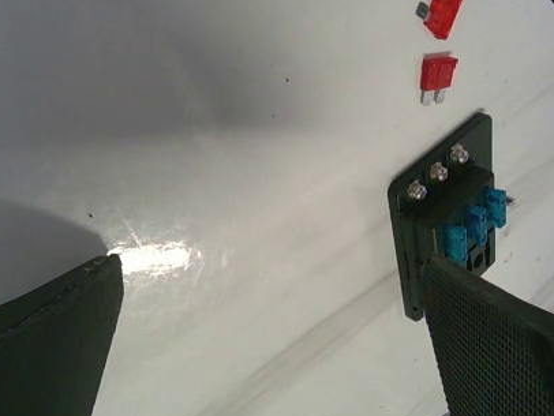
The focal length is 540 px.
Question: Please compare the point at (25, 244) and the point at (418, 36) and say which is nearer to the camera. Format: JSON
Answer: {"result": "point at (25, 244)"}

Question: Guess how far the point at (288, 340) is from the lens. Give it in meters. Format: JSON
Answer: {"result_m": 0.217}

Question: Work out how far the point at (350, 386) is from the camera's viewpoint. Give it in meters. Format: JSON
Answer: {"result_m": 0.261}

Question: Based on this photo, what's the distance between the point at (418, 36) and the point at (25, 244)? Give it in meters. Format: JSON
Answer: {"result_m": 0.157}

Question: Which is further into the scene, the point at (526, 139) or the point at (191, 368)? Format: JSON
Answer: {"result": "point at (526, 139)"}

